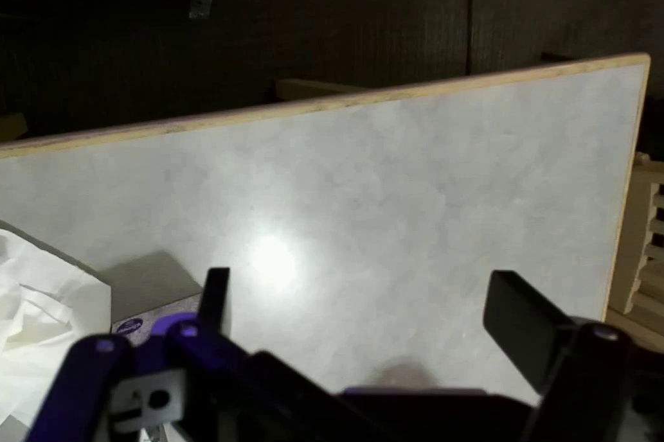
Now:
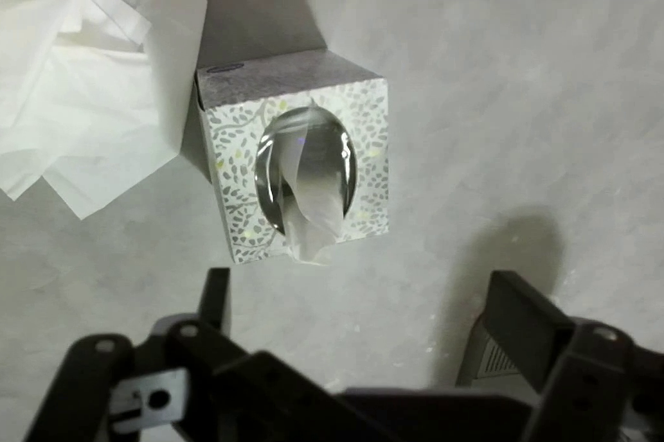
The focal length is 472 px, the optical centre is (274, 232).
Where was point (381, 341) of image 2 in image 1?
out of view
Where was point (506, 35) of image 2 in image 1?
[336, 256]
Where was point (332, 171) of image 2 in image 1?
hidden
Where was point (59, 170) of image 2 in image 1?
[21, 410]
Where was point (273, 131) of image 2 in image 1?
hidden
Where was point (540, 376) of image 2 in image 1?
on the gripper
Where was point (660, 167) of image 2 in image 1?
hidden
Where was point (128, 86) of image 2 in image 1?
[60, 356]
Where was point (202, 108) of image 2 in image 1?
hidden
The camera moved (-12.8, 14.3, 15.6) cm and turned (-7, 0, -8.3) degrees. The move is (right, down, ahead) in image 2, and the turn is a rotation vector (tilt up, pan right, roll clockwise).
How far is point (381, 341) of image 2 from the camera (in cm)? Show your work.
Same point in image 1: out of view, so can't triangulate
Estimated depth ~ 56.7 cm
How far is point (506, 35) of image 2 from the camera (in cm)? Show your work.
Same point in image 1: (336, 256)
Lens distortion: small
With the camera's turn undone = (336, 256) rotated by (7, 0, 8.3) degrees = (336, 207)
Parallax in y = 207 - 35 = 172 px
Pixels from centre = 207 - 232 = -25 px
Depth = (focal length * move down - pixels from centre * move ahead) / parallax = (472 * 14.3 - (-25) * 15.6) / 172 = (6749.6 - (-390)) / 172 = 7139.6 / 172 = 41.5 cm
